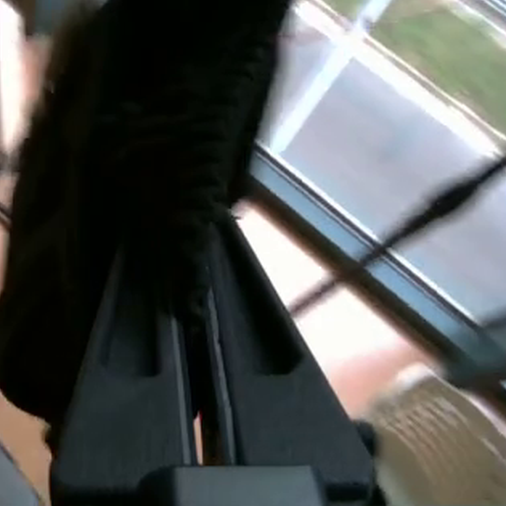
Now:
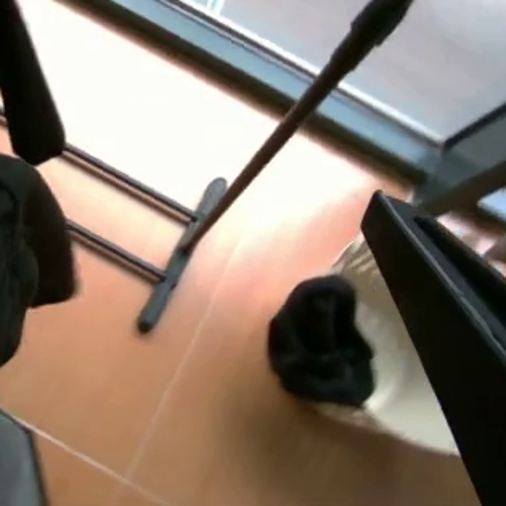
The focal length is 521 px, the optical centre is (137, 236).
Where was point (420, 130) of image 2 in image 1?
[461, 310]
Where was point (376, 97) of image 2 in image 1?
[419, 267]
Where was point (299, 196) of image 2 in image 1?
[333, 343]
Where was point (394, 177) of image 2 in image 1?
[426, 346]
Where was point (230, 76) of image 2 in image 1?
[286, 219]
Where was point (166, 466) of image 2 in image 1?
out of view
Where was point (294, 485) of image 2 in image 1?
out of view
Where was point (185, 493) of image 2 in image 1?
out of view
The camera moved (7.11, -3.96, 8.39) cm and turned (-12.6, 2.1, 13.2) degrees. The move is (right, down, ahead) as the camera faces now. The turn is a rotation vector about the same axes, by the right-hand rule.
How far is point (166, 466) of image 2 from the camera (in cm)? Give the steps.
Same point in image 1: out of view, so can't triangulate
Depth ≈ 111.7 cm
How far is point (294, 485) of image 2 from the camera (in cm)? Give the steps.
Same point in image 1: out of view, so can't triangulate
Depth ≈ 115.4 cm
